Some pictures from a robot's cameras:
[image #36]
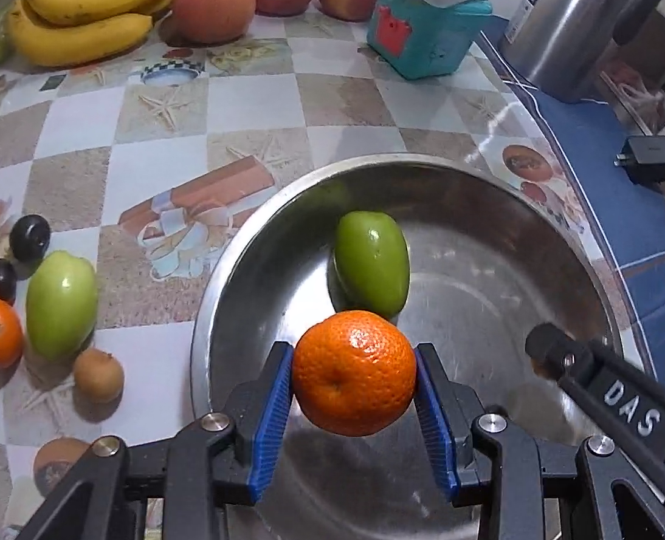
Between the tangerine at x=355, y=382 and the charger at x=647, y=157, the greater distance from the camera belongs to the charger.
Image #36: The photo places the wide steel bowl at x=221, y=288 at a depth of 15.1cm.
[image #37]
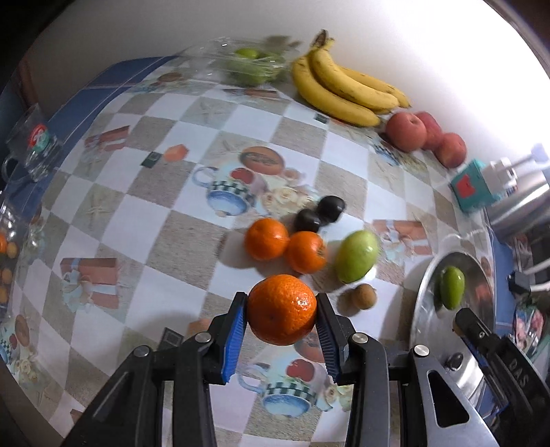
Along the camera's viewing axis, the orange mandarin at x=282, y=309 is 9.6cm out.
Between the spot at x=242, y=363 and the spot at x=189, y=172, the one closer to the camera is the spot at x=242, y=363.
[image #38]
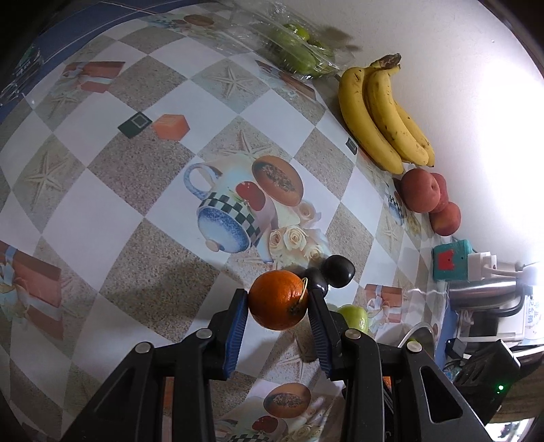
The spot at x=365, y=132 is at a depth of 22.9cm.
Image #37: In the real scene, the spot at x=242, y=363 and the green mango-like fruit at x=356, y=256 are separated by 13.3cm, point to point.
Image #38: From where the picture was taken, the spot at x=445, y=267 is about 30.4cm away.
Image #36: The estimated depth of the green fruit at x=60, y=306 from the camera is 13.3cm.
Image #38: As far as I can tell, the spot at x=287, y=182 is 17.9cm from the camera.
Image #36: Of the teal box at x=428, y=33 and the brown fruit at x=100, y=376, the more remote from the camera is the teal box.
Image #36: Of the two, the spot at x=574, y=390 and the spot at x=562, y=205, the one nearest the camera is the spot at x=574, y=390.
